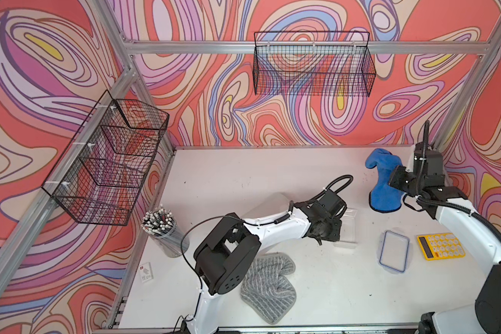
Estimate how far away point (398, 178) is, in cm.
78.2
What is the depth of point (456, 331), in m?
0.581
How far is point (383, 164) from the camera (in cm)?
87.4
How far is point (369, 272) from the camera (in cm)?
88.0
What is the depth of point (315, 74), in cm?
101.7
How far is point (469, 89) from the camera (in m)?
1.013
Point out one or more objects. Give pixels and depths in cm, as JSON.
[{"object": "cup of pens", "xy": [163, 224], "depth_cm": 78.5}]
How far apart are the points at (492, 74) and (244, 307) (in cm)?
108.6
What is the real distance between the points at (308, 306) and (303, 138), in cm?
68.9
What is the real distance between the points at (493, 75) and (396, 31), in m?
0.356
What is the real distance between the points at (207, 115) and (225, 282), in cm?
80.7
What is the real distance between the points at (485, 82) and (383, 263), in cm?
71.1
